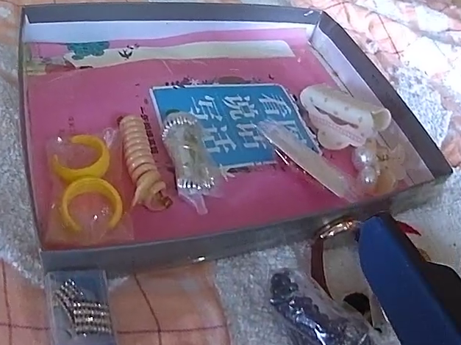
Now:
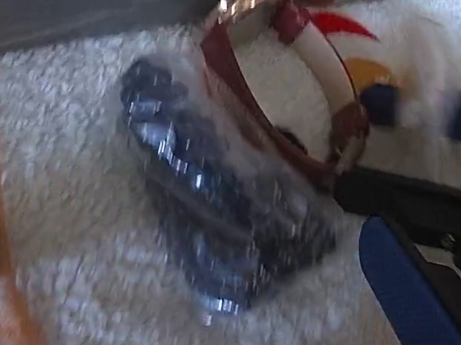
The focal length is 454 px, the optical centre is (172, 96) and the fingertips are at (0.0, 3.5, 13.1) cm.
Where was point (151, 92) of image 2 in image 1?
[282, 289]
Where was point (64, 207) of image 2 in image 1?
[256, 335]
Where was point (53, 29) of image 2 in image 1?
[242, 248]
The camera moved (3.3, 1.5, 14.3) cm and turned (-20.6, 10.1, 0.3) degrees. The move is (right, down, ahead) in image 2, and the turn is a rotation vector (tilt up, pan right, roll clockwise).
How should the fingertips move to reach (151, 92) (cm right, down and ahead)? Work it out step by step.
Match in image 1: (282, 289)
Lens distortion: too large to triangulate
Estimated depth ~ 11.2 cm
Right of the camera = (x - centre x) * depth / focal length = (151 - 172) * 11.2 / 454 = -0.5 cm
Down from the camera = (y - centre y) * depth / focal length = (92 - 96) * 11.2 / 454 = -0.1 cm
Offset = (right, down, depth) - fingertips = (-0.5, -0.1, 11.2) - (0.0, 3.5, 13.1) = (-0.5, -3.6, -1.9) cm
Would the fingertips close on that exact spot? no
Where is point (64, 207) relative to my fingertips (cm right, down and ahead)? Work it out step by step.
Match in image 1: (256, 335)
Lens distortion: too large to triangulate
Estimated depth ~ 11.6 cm
Right of the camera ~ -2.9 cm
Down from the camera ~ 3.0 cm
Offset = (right, down, depth) - fingertips = (-2.9, 3.0, 11.6) - (0.0, 3.5, 13.1) = (-2.9, -0.5, -1.5) cm
Would the fingertips close on that exact spot? maybe
